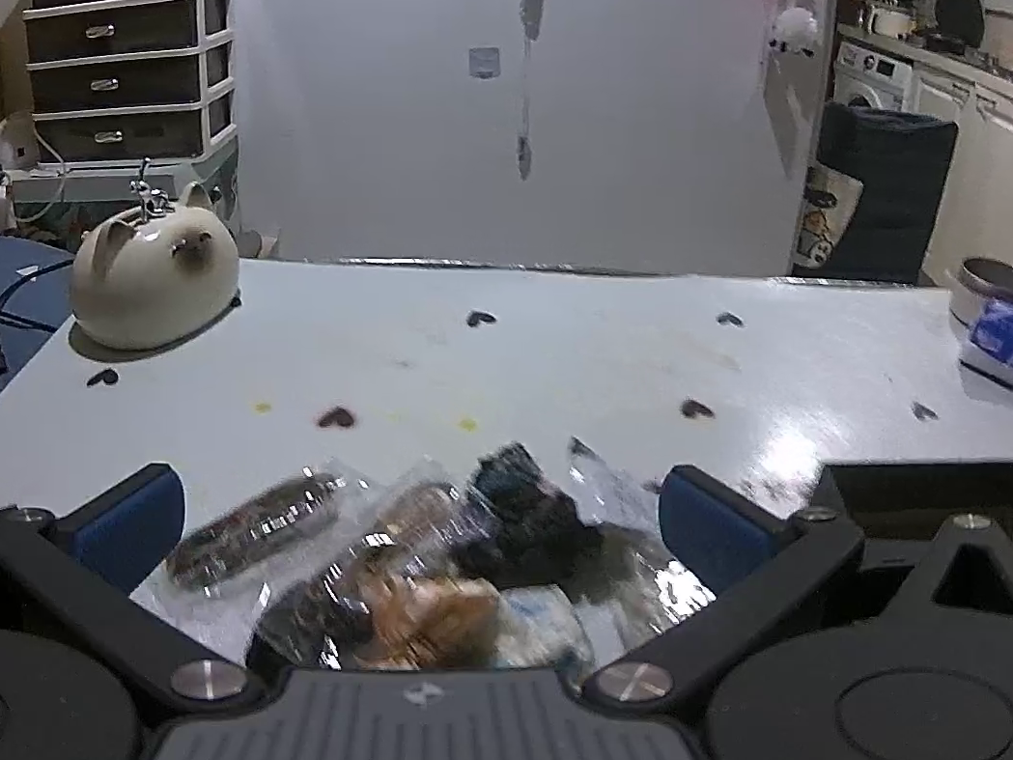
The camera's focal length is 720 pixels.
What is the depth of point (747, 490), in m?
0.468
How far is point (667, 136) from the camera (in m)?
1.277
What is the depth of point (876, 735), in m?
0.045
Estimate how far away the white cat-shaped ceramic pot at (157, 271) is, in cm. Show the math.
True span: about 14.5 cm
Edge pixels: (154, 191), (154, 348)
Apparent span = 348 - 191 = 157 px
Depth = focal length * true span / apparent span = 720 * 14.5 / 157 = 66.5 cm
